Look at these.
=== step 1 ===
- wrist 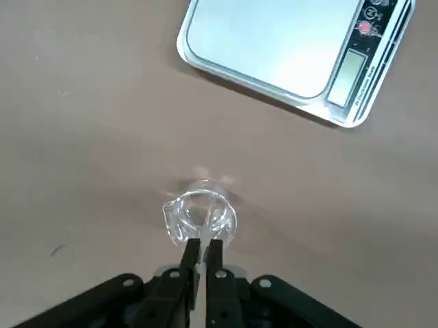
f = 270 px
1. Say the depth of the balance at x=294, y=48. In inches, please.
9.7 inches
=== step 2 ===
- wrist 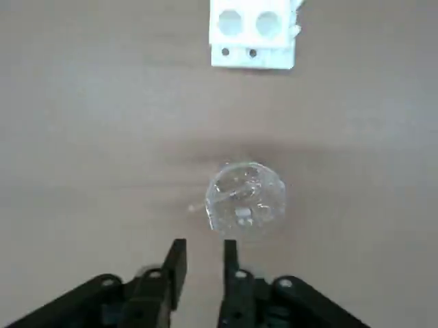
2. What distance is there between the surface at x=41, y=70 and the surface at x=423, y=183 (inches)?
20.5 inches
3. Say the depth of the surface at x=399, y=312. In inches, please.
15.4 inches
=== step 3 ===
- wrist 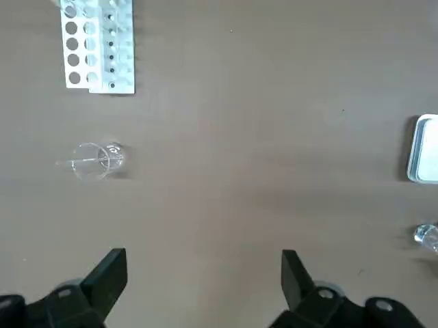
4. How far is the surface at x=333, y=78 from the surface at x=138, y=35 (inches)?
17.2 inches
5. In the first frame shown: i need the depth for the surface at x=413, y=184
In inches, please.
11.7 inches
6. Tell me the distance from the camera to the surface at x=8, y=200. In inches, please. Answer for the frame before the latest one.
13.8 inches
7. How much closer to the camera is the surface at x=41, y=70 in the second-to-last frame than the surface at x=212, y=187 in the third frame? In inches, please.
11.8 inches
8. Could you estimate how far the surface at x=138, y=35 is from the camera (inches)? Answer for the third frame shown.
22.8 inches
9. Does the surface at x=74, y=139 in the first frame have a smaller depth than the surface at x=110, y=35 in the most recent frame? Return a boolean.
true
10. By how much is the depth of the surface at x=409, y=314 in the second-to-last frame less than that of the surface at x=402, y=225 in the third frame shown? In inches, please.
9.4 inches
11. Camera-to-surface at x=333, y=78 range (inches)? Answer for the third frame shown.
22.9 inches
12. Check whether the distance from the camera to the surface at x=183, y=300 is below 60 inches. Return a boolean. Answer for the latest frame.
true
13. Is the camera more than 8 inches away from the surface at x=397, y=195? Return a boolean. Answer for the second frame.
true
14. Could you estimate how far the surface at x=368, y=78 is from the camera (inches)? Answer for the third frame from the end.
10.4 inches
